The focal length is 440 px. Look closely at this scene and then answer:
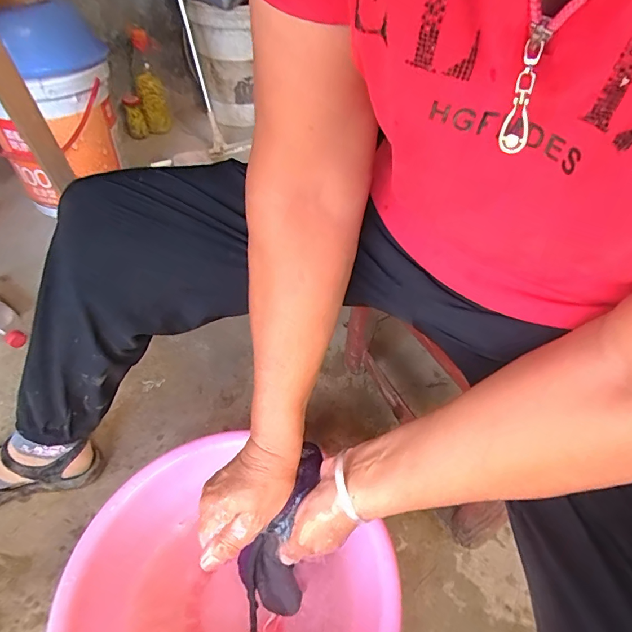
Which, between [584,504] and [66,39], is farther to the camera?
[66,39]

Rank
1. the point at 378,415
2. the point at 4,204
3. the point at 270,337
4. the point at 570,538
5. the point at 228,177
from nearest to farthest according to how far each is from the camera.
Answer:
1. the point at 570,538
2. the point at 270,337
3. the point at 228,177
4. the point at 378,415
5. the point at 4,204

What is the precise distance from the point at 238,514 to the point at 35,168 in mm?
1123

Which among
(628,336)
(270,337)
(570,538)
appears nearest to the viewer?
(628,336)

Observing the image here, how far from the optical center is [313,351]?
0.361m

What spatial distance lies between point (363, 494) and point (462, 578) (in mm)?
353

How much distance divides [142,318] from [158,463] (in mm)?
204

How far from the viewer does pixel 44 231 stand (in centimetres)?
124.6

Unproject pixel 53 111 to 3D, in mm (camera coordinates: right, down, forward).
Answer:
(-576, -449, 971)

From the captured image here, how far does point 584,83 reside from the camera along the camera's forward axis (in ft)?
0.545

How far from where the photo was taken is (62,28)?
1.027m

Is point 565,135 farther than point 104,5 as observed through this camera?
No

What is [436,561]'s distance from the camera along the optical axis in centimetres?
59.5

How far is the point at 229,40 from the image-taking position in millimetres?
1352

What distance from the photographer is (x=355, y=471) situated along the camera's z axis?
0.361m

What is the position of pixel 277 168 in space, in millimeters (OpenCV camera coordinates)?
(-26, -98, 292)

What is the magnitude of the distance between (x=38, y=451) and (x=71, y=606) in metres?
0.227

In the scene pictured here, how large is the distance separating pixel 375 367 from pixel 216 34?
1225 mm

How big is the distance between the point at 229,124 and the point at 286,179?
139.8 cm

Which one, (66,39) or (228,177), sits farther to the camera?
(66,39)

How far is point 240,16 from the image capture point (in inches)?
51.35

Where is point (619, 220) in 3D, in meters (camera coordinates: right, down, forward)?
(0.127, -0.040, 0.180)

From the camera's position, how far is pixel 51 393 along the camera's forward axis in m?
0.559
